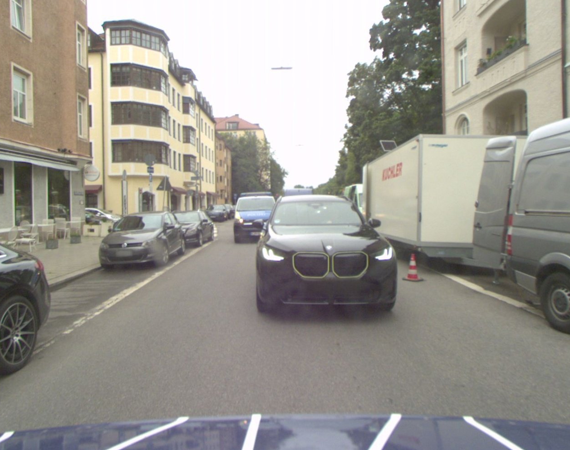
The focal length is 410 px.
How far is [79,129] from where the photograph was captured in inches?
732

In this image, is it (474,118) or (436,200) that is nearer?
(436,200)

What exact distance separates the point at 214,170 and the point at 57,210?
4654 cm

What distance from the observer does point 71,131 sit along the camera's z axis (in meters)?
18.1

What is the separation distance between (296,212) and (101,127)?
31.9 m

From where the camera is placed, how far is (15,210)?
47.9 feet

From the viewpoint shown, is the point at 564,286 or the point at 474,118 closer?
the point at 564,286

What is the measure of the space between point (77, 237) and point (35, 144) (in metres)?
4.07

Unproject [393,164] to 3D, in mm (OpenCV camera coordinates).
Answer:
(2712, -1579, 10831)

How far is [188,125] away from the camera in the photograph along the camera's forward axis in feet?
146

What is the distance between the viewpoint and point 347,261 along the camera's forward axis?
214 inches

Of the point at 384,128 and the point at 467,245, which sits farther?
the point at 384,128

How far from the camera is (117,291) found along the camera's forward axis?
27.1 feet

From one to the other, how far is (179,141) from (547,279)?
40560 millimetres

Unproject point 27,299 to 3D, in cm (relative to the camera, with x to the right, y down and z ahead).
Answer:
(-267, 76, 409)

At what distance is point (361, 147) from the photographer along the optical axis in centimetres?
3744

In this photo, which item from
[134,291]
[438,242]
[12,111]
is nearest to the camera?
[134,291]

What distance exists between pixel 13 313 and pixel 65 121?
54.2 feet

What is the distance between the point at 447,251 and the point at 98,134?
32.7 metres

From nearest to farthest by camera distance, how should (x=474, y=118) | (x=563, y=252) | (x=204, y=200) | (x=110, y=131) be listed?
(x=563, y=252) → (x=474, y=118) → (x=110, y=131) → (x=204, y=200)

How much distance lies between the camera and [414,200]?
29.6 feet

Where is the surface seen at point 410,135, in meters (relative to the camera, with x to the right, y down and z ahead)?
(10.52, -7.72, 36.14)

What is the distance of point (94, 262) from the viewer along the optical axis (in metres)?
12.1
